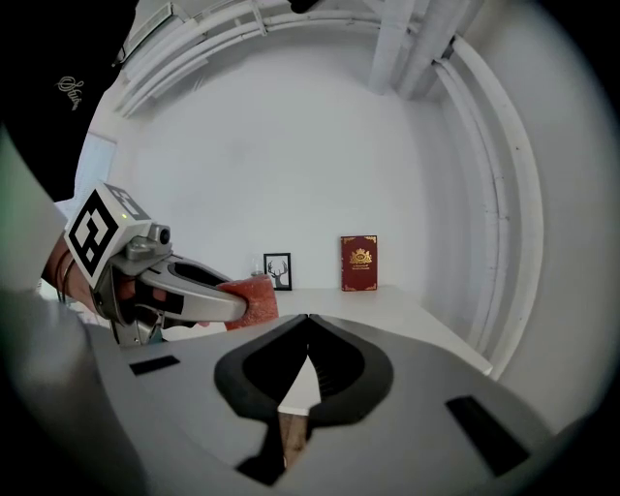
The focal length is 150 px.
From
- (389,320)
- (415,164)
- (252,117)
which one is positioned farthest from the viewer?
(252,117)

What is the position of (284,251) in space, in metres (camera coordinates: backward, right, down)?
(-0.752, -0.143, 0.033)

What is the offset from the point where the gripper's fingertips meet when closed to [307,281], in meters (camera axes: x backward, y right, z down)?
(-0.638, -0.015, 0.136)

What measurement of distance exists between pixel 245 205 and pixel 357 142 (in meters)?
0.712

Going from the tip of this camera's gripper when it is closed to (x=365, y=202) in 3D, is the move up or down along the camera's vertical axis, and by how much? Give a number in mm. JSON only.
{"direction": "up", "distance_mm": 266}

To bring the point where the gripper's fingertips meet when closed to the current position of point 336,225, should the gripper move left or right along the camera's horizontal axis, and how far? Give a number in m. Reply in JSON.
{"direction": "right", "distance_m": 0.131}

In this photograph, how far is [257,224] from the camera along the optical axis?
762mm

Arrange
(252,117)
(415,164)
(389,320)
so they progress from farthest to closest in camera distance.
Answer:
(252,117)
(415,164)
(389,320)

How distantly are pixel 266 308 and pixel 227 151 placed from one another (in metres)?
1.032

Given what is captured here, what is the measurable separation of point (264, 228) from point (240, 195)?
249 millimetres

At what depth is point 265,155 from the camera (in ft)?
2.422

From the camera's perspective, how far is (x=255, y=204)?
0.758 m

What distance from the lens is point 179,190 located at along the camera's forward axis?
0.817m

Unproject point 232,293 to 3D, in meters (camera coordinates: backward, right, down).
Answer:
(-0.132, -0.079, 0.048)

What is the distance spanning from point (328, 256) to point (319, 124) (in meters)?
0.748

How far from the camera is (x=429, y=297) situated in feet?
2.213

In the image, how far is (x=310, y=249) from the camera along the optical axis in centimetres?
73.7

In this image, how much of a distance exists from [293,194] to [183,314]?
0.720 m

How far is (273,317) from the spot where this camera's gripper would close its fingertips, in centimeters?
5.8

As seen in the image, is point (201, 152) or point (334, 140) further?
point (201, 152)

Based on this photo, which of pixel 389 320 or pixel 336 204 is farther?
pixel 336 204

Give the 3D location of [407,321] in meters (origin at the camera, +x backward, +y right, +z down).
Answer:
(-0.380, 0.299, 0.238)

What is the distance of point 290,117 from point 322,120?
0.196m

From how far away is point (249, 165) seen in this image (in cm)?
75.1

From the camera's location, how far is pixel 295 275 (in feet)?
2.460

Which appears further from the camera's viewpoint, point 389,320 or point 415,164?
point 415,164

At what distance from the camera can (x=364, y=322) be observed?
411 mm
